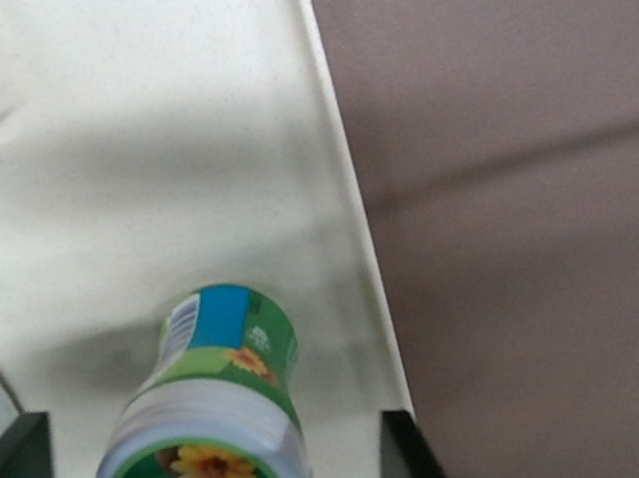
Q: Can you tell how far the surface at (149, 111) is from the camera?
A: The depth is 7.5 inches.
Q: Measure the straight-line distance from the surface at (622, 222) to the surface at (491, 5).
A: Looks like 3.5 inches.
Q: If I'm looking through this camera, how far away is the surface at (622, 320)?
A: Its depth is about 9.1 inches.
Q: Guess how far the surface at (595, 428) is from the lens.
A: About 9.7 inches.
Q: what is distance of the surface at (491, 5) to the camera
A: Looks like 7.4 inches.
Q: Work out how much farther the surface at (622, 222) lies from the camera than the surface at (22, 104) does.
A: It's 1.1 inches farther away.
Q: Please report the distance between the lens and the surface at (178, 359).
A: Looks like 6.7 inches.
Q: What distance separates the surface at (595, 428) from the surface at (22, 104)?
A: About 9.7 inches, straight-line.
